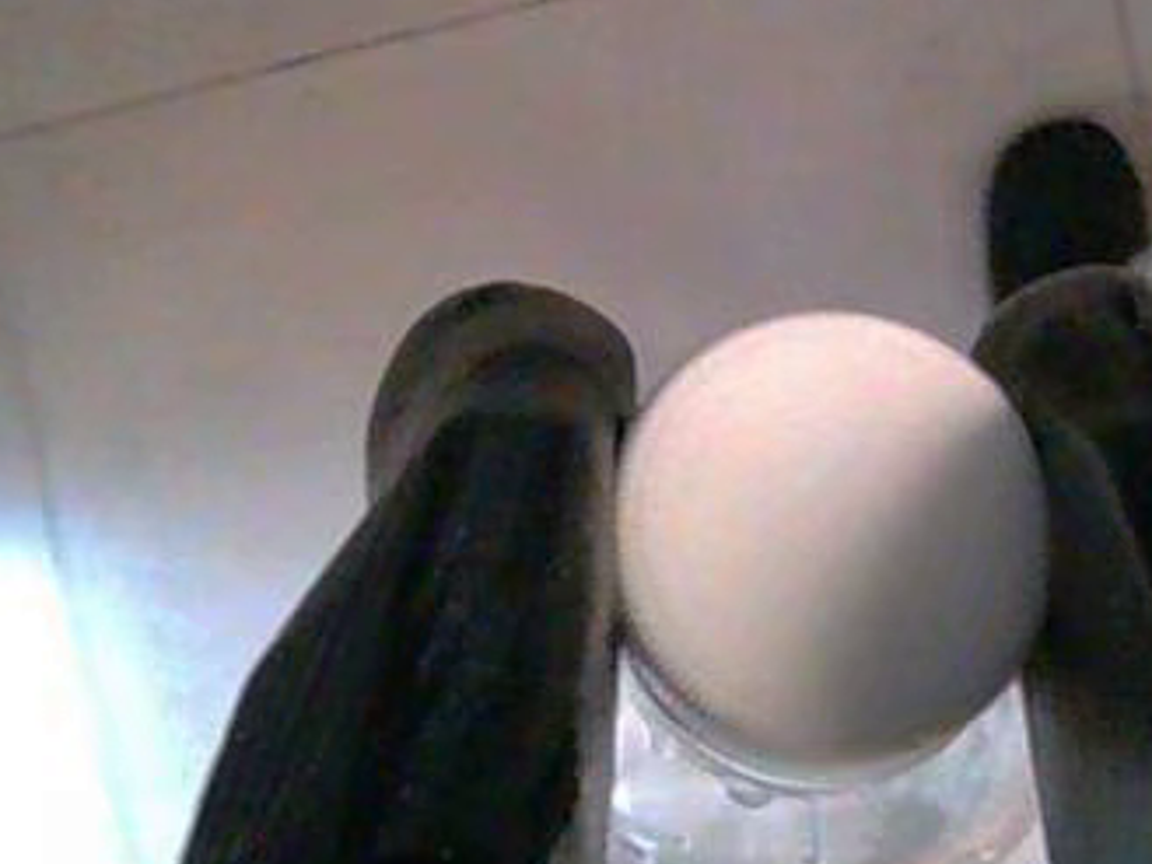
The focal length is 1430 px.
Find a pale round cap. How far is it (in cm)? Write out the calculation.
Location: (835, 554)
Edge pixels: (833, 316), (833, 771)
Size in the image = 771 − 316 = 455 px
True size ≈ 2.6 cm
Depth = focal length × true size / size in the image = 1430 × 2.6 / 455 = 8.2 cm
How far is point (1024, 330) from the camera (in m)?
0.09
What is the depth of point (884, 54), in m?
0.63
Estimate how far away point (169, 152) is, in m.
0.71
